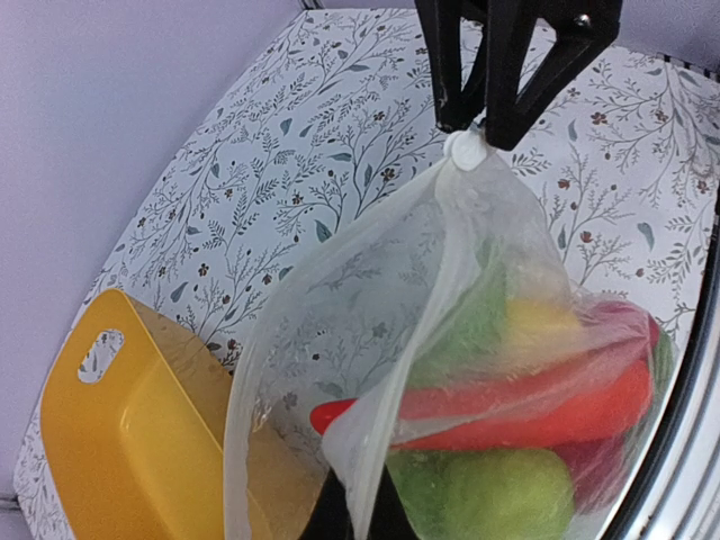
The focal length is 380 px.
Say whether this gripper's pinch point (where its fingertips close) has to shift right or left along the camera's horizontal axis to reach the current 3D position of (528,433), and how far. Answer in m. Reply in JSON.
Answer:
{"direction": "right", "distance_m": 0.076}

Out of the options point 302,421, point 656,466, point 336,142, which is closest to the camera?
point 656,466

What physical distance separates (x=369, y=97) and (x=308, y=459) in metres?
0.410

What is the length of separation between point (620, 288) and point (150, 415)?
494 millimetres

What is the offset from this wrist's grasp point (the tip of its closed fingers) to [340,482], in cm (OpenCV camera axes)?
(-0.4, -0.6, -2.0)

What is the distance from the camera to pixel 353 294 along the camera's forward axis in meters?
0.352

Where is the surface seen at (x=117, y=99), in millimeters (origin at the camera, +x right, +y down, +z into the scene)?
(-362, -251, 466)

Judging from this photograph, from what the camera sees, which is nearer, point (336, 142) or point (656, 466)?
point (656, 466)

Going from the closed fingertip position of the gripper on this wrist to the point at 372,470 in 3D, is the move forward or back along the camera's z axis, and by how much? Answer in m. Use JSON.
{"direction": "back", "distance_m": 0.017}

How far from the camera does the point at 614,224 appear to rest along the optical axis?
28.3cm

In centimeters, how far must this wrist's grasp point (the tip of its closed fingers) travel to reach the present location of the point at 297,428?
24.9

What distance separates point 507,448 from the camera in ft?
0.495

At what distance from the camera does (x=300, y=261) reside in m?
0.387

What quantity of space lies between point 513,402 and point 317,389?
0.678 ft

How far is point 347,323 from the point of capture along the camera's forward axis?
344mm

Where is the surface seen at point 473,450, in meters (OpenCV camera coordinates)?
(0.052, 0.082, 0.152)

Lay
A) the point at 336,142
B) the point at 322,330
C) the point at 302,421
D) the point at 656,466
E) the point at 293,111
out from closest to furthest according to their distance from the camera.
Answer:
the point at 656,466
the point at 302,421
the point at 322,330
the point at 336,142
the point at 293,111

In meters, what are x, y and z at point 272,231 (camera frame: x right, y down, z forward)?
(-0.093, -0.038, 0.418)

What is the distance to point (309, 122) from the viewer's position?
1.544ft

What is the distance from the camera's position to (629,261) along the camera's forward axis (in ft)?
0.874

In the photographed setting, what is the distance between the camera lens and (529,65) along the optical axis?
38.4 cm

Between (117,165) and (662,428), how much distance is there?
73.5 centimetres

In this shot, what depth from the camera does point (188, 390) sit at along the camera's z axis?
0.240 metres

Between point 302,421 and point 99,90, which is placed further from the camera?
point 99,90

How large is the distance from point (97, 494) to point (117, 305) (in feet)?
0.665

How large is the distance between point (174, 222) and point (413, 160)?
33.7cm

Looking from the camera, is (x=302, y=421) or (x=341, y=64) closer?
(x=302, y=421)
